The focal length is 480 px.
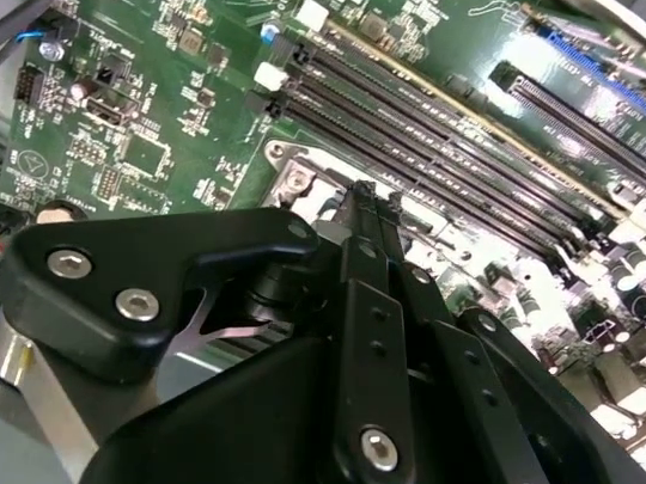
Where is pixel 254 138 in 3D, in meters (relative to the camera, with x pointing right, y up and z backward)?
(-0.027, 0.040, -0.186)

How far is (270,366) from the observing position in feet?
0.25

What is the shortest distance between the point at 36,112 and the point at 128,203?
4.8 centimetres

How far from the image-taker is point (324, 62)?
16.5cm

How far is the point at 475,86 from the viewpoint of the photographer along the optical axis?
0.559 feet

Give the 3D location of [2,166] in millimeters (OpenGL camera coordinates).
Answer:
(-134, 32, -199)

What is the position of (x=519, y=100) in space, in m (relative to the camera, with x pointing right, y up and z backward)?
(0.068, 0.049, -0.163)

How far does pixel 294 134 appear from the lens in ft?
0.60

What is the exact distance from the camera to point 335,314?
0.301ft

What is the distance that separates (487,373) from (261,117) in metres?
0.13

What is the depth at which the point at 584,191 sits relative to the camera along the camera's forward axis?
0.538 ft

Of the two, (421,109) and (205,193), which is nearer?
(421,109)

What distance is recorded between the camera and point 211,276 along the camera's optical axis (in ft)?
0.30

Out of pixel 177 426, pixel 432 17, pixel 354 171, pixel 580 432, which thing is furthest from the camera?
pixel 354 171

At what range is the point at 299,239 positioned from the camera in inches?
4.34

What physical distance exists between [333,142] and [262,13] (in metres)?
0.05

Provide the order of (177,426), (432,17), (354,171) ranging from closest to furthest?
(177,426) → (432,17) → (354,171)

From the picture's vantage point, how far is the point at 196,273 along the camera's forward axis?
8.8 cm

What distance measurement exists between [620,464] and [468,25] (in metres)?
0.14

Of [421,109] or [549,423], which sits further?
[421,109]

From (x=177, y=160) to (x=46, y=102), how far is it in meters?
0.05

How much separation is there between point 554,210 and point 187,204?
0.15m

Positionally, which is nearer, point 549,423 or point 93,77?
point 549,423
